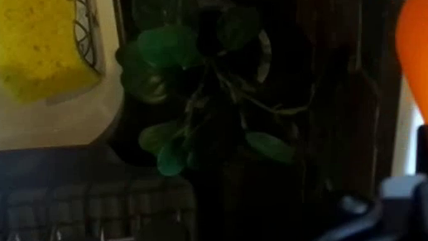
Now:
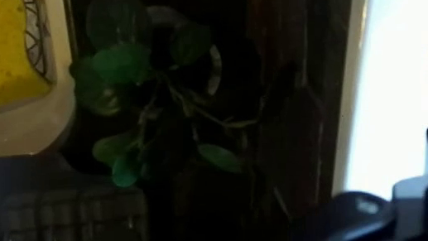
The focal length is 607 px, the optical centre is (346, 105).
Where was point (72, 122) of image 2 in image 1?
[120, 113]
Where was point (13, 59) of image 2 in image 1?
[63, 49]
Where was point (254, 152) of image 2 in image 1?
[305, 142]
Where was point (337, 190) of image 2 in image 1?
[397, 177]
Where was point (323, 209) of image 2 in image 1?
on the gripper
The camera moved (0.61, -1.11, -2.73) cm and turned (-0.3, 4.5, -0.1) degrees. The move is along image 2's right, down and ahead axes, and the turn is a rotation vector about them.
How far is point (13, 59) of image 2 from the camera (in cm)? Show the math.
Same point in image 1: (63, 49)
Lens distortion: small
Without the rotation = (63, 49) rotated by (0.3, -4.5, 0.1) degrees = (3, 43)
Shift in y = 43 - 59 = -16 px
Pixels from centre = 43 - 105 = -62 px
Depth = (focal length * move down - pixels from centre * move ahead) / shift = (607 * (-1.11) - (-62) * (-2.73)) / (-16) = (-673.77 - 169.26) / (-16) = -843.03 / (-16) = 52.7 cm
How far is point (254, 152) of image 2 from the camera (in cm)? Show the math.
Same point in image 1: (305, 142)
Lens distortion: small
Without the rotation = (305, 142) rotated by (0.3, -4.5, 0.1) degrees = (257, 139)
Shift in y = 139 - 152 = -13 px
Pixels from centre = 139 - 105 = 34 px
Depth = (focal length * move down - pixels from centre * move ahead) / shift = (607 * (-1.11) - 34 * (-2.73)) / (-13) = (-673.77 - (-92.82)) / (-13) = -580.95 / (-13) = 44.7 cm
